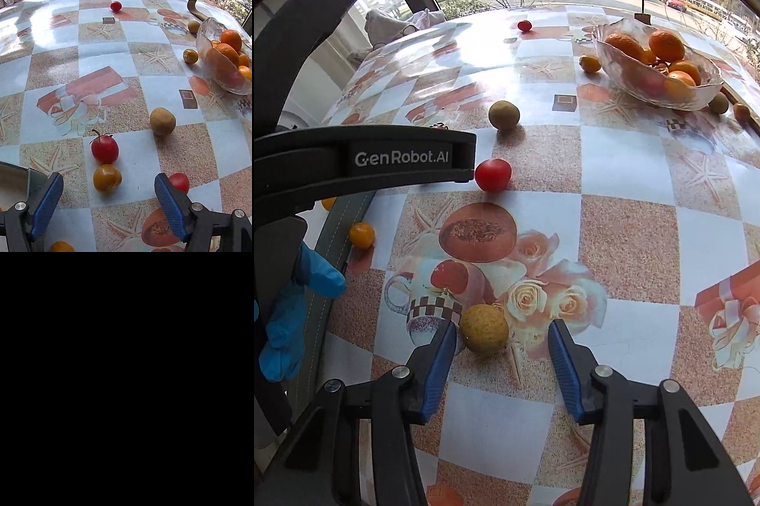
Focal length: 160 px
What is the depth value of the orange tomato at [107, 179]? Give it in millimetres. Just the number.
=> 109
Give me the range from the camera to pixel [69, 175]. Give it in millimetres. Just the number.
=> 124
Pick the nearer of pixel [124, 102] and the tan fruit at [161, 121].
=> tan fruit at [161, 121]
I wonder if the red stemmed tomato at [104, 148] is further away from the camera than pixel [220, 112]. True or false?
=> False
how far the tan fruit at [161, 121] from the red stemmed tomato at [104, 148]
Give it in millimetres. Just the number.
=> 53
Judging by depth only, is pixel [104, 228] nearer to the viewer than pixel [83, 10]? True or false?
=> True
How far does pixel [164, 197] lie from the point of view of this shot? Give it in millimetres. Just the number.
=> 94
Checking: how far is the orange tomato at [107, 179] from pixel [83, 10]? Give it in millimetres. Just the number.
=> 282
